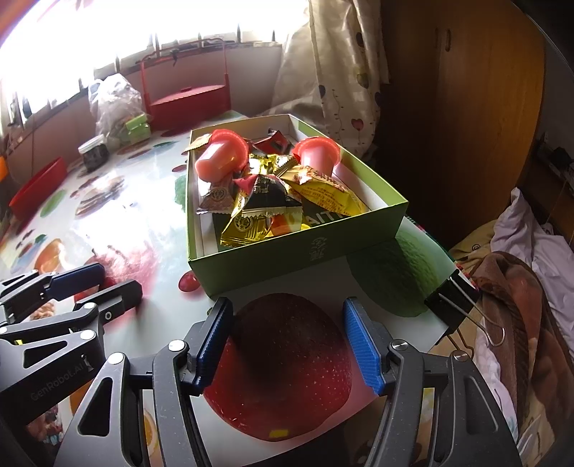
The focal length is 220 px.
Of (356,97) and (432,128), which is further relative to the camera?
(432,128)

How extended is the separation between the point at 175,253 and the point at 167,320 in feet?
0.188

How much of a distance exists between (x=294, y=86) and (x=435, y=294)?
78.7 centimetres

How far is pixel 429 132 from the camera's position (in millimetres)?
616

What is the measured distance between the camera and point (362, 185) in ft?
0.605

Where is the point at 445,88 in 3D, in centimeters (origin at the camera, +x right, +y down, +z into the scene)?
(55.0, -54.0, 46.3)

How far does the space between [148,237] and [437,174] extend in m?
0.906

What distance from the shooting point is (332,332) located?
11.6 centimetres

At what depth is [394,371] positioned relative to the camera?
0.064m

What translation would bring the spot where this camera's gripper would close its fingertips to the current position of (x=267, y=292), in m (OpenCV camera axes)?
(-0.012, -0.007, 0.005)

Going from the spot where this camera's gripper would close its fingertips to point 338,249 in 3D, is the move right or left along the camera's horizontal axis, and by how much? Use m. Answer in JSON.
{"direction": "right", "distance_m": 0.034}

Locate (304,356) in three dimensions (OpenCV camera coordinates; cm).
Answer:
(1.0, 6.0, 10.7)

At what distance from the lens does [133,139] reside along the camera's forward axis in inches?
14.14

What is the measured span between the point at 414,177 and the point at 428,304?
84.1 centimetres

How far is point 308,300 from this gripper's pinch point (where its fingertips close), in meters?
0.013

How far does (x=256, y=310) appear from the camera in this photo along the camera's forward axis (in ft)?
0.413

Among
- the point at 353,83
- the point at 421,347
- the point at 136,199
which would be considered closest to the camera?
the point at 421,347

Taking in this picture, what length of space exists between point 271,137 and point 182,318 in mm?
226

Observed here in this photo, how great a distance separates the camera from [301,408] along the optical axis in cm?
8.8

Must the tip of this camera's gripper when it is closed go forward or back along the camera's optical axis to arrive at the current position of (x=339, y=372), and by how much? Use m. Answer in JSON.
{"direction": "back", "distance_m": 0.029}

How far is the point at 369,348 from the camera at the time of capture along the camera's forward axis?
75 mm

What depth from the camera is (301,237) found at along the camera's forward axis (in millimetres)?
121

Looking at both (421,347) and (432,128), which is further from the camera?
(432,128)

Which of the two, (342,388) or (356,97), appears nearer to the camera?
(342,388)

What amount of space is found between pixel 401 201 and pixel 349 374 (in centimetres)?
11.9

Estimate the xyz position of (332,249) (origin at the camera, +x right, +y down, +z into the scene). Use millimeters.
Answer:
(30, 3, 141)

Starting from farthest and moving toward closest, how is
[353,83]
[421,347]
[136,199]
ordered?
[353,83]
[136,199]
[421,347]
